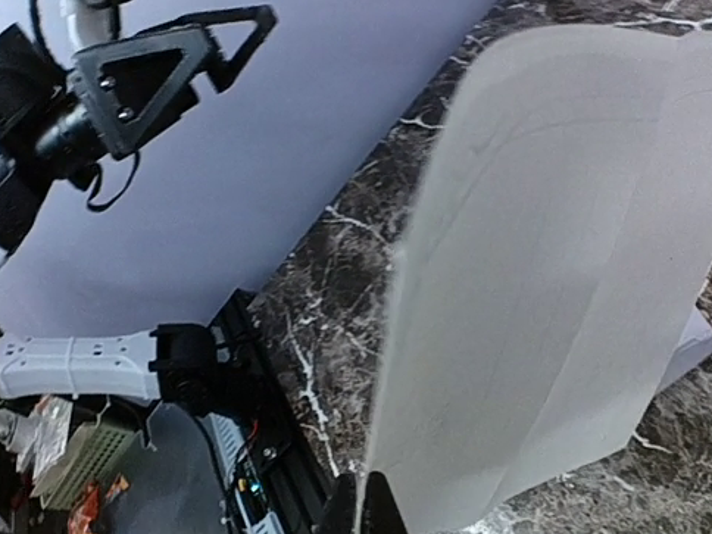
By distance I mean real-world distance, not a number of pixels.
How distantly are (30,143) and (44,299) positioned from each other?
15.49 inches

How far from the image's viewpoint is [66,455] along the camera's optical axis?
717 mm

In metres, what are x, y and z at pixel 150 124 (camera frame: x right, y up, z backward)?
(-0.114, 0.078, -0.256)

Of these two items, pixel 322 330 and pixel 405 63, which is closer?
pixel 322 330

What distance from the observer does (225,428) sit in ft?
2.04

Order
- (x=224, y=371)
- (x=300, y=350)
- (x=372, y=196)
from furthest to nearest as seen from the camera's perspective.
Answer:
1. (x=372, y=196)
2. (x=300, y=350)
3. (x=224, y=371)

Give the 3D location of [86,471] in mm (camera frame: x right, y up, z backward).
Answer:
(-476, -369, -759)

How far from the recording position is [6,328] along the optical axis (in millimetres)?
617

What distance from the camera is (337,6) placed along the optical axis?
61.8cm

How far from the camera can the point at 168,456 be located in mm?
689

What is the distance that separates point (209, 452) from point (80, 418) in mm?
276

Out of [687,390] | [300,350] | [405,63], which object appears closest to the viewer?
[687,390]

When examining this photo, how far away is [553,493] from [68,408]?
0.75m

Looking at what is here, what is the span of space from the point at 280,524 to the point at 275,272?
1.158ft

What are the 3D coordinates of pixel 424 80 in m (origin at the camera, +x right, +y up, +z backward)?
(0.104, 0.282, -0.721)

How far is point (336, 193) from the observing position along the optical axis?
2.470ft

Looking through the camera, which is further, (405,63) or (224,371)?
(405,63)

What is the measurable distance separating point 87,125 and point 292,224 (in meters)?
0.45

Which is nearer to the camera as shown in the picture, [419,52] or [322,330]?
[322,330]

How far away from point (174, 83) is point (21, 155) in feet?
0.58

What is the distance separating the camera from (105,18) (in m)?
0.27

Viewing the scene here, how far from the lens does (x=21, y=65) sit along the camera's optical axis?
0.28 m

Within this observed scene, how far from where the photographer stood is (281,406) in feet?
1.86
